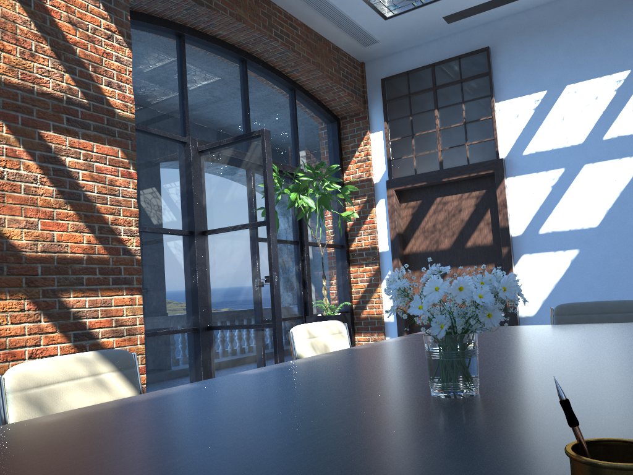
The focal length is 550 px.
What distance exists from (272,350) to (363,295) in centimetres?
264

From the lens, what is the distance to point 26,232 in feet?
10.1

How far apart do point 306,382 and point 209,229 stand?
11.2 feet

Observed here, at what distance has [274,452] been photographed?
861 millimetres

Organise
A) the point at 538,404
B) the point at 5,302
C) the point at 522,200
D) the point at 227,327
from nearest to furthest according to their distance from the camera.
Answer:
the point at 538,404, the point at 5,302, the point at 227,327, the point at 522,200

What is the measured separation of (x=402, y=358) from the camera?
2000 mm

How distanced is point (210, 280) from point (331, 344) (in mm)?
2099

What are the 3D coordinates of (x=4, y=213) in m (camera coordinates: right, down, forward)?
(-1.70, -0.25, 2.98)

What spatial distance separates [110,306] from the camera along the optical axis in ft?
11.5

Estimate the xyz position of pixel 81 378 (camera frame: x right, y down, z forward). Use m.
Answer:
(-0.74, 0.37, 1.72)

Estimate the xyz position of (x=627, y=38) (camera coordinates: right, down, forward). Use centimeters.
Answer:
(306, -217, 538)

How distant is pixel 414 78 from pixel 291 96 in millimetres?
1502

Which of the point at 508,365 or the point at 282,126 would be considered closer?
the point at 508,365

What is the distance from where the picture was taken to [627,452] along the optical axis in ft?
1.77

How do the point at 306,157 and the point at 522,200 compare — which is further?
the point at 306,157

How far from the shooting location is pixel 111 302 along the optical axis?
11.5ft

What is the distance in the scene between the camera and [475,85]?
6.15 m

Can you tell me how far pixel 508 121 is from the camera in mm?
5990

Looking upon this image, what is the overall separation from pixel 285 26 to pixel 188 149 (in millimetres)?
1786

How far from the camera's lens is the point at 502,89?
6.03m

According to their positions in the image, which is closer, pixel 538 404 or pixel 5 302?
pixel 538 404

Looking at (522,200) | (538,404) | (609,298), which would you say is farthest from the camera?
(522,200)

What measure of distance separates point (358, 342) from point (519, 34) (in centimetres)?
398
